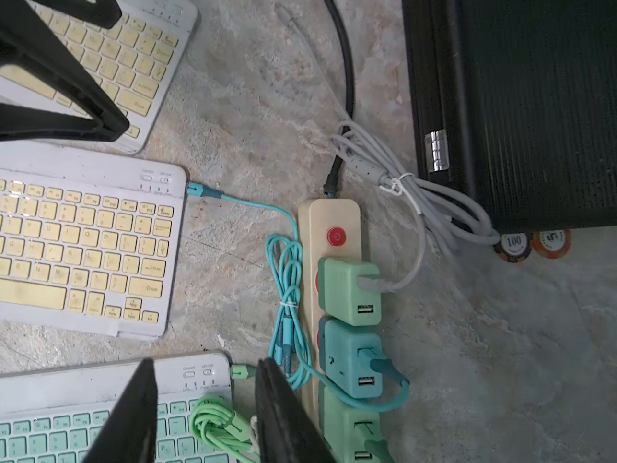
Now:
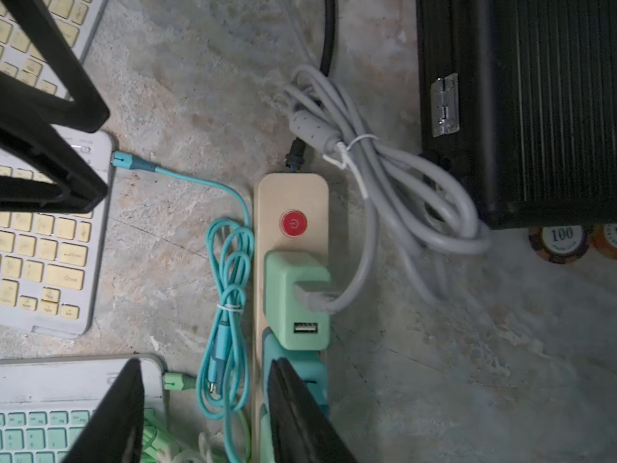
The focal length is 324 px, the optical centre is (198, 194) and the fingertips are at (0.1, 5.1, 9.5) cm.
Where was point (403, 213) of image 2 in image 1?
[444, 225]
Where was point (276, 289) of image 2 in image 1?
[340, 282]
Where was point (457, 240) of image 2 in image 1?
[478, 240]
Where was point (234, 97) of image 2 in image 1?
[280, 140]
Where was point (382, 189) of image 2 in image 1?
[427, 206]
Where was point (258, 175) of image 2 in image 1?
[301, 200]
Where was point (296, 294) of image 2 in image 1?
[361, 284]
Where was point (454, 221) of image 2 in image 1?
[475, 229]
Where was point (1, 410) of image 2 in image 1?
[87, 410]
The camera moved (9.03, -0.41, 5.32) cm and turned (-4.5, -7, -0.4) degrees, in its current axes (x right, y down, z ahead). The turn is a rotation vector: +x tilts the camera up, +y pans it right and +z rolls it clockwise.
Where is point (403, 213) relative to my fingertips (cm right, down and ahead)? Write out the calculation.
Match in image 1: (444, 225)
Lens distortion: small
Corrected for the turn = (444, 225) rotated by (4.5, 7, 0.4) degrees = (511, 203)
Parallax in x = 511 − 403 = 108 px
Pixels from centre = 511 − 198 = 313 px
Depth = (focal length × move right − pixels from centre × move ahead) / parallax = (324 × 9.03 − 313 × 5.32) / 108 = (2925.72 − 1665.16) / 108 = 1260.56 / 108 = 11.7 cm
Right of the camera = (x − centre x) × depth / focal length = (403 − 198) × 11.7 / 324 = 7.4 cm
Down from the camera = (y − centre y) × depth / focal length = (213 − 194) × 11.7 / 324 = 0.7 cm
Offset = (right, down, depth) − fingertips = (7.4, 0.7, 11.7) − (0.1, 5.1, 9.5) = (7.3, -4.4, 2.2) cm
Between the fingers? no
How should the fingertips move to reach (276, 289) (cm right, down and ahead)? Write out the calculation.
Match in image 1: (340, 282)
Lens distortion: small
Corrected for the turn = (340, 282) rotated by (4.5, 7, 0.4) degrees = (386, 261)
Parallax in x = 386 − 276 = 110 px
Pixels from centre = 386 − 198 = 188 px
Depth = (focal length × move right − pixels from centre × move ahead) / parallax = (324 × 9.03 − 188 × 5.32) / 110 = (2925.72 − 1000.16) / 110 = 1925.56 / 110 = 17.5 cm
Right of the camera ≈ 4.2 cm
Down from the camera ≈ 4.8 cm
Offset = (right, down, depth) − fingertips = (4.2, 4.8, 17.5) − (0.1, 5.1, 9.5) = (4.1, -0.3, 8.0) cm
Between the fingers? no
